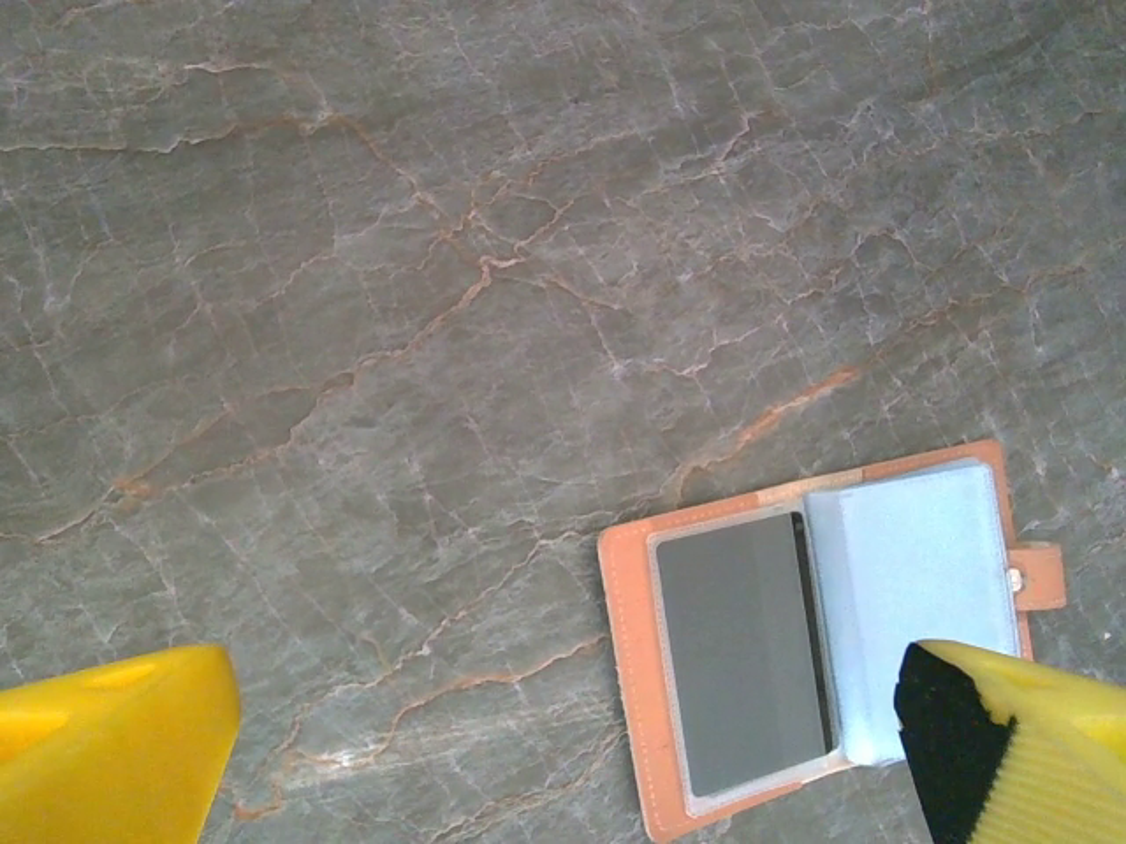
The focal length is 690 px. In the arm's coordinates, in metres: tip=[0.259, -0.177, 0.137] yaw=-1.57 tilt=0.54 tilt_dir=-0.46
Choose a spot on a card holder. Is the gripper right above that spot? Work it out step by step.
Card holder: at (674, 809)
Spot straight below the gripper: (462, 545)
Error right in the picture ≈ 0.067 m
Error up in the picture ≈ -0.089 m
Picture right, in the arm's axes = (cos(yaw), sin(yaw)) = (cos(-1.57), sin(-1.57)) = (0.001, -1.000)
Picture up, in the arm's axes = (-sin(yaw), cos(yaw)) = (1.000, 0.001)
Move = error right * picture right + error up * picture up = 0.067 * (0.001, -1.000) + (-0.089) * (1.000, 0.001) = (-0.089, -0.067) m
New position = tip + move = (0.259, -0.177) + (-0.089, -0.067) = (0.170, -0.244) m
Length of the move = sqrt((-0.089)^2 + (-0.067)^2) = 0.111 m
Lined up (within 0.02 m)? 0.111 >= 0.02, so no
